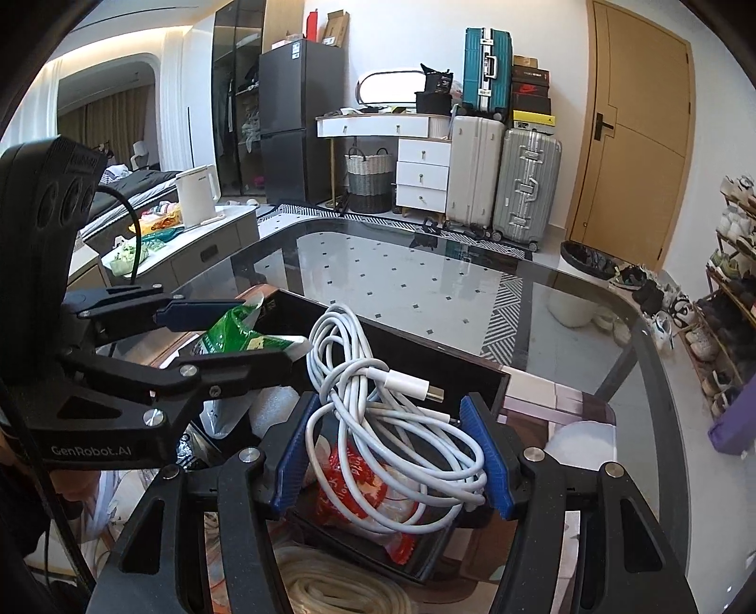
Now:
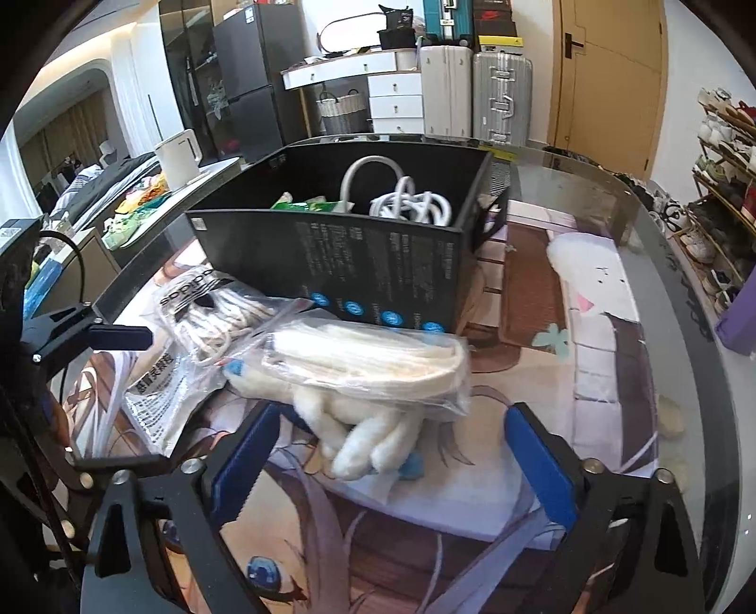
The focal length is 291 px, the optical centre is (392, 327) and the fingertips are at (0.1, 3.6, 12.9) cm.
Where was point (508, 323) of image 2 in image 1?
[474, 558]
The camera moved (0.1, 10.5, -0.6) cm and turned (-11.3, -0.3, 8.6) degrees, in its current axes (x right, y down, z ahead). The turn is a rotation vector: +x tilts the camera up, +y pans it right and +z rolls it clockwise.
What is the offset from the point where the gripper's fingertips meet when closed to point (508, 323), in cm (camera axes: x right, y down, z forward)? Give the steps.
Match in image 1: (474, 558)
Lens distortion: too large to triangulate
Depth by eye ~ 16.0 cm
Right of the camera ~ 6.8 cm
Down from the camera ~ -0.2 cm
Offset = (right, down, depth) - fingertips = (6.8, -0.2, 16.0) - (0.1, 3.6, 12.9) = (6.7, -3.8, 3.1) cm
Between the fingers? no
